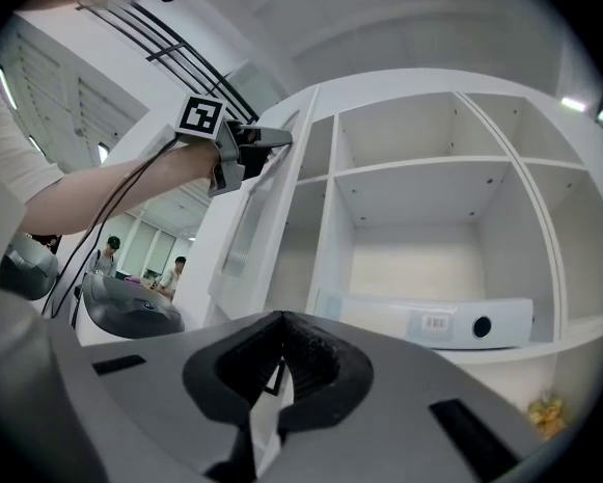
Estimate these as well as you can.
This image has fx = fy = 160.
### From where this photo was taken, how far away is the spot at (334, 198)? Report lengths in m. Leave out the unit.
0.325

### Seen from the camera, which is farther off, the spot at (211, 238) or the spot at (190, 298)?
spot at (211, 238)

### Of the spot at (181, 169) and the spot at (364, 211), is the latter farther from the camera? (yes/no)
yes

### Depth to the spot at (147, 193), please. Report lengths in m. Leave out the unit.
0.178

### Give me the range from the camera to the spot at (143, 227). Report lengths in m. Leave out the unit.
3.932

